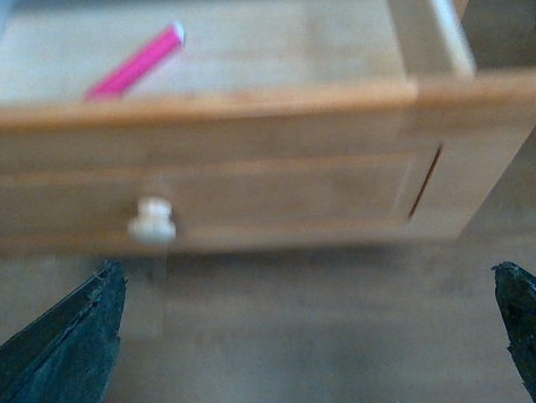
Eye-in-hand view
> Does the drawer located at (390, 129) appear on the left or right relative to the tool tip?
right
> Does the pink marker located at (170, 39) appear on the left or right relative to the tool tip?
left
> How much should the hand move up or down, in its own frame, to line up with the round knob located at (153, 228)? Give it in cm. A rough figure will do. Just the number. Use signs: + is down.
8
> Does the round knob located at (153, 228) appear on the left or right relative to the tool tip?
left
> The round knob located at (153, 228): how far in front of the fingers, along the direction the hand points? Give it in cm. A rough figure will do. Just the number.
12
